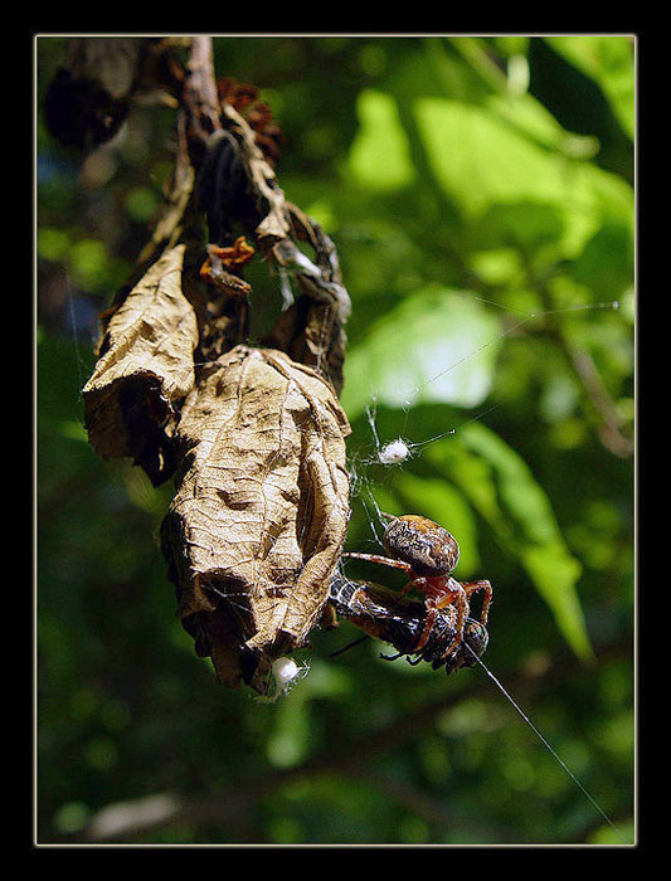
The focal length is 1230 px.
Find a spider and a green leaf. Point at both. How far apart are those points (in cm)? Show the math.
Spider: at (429, 572), depth ≈ 13.4 cm
Green leaf: at (519, 521), depth ≈ 20.1 cm
Gap across the image ≈ 2.0 cm
Depth gap = 20.1 − 13.4 = 6.7 cm
Straight-line distance = √(gap across the image² + depth gap²) = √(2.0² + 6.7²) = 7.0 cm
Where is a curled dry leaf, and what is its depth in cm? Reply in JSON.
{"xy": [256, 510], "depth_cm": 12.0}
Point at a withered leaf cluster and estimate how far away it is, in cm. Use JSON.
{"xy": [234, 400], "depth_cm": 12.9}
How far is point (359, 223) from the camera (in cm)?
23.6
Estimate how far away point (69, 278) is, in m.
0.285
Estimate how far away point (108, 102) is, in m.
0.174
